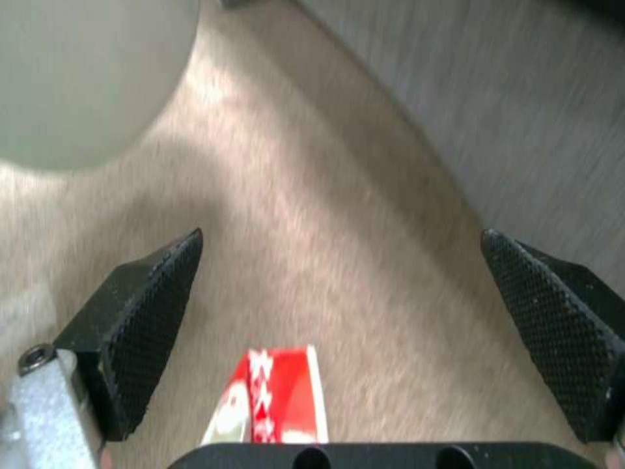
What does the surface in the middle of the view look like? It is a plain beige-brown surface that resembles carpet or fabric.
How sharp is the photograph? The image is somewhat blurry and lacks fine detail.
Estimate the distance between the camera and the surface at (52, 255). 324 mm
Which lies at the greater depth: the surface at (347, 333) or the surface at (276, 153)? The surface at (276, 153)
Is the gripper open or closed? The gripper is open.
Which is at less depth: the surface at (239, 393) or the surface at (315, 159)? The surface at (239, 393)
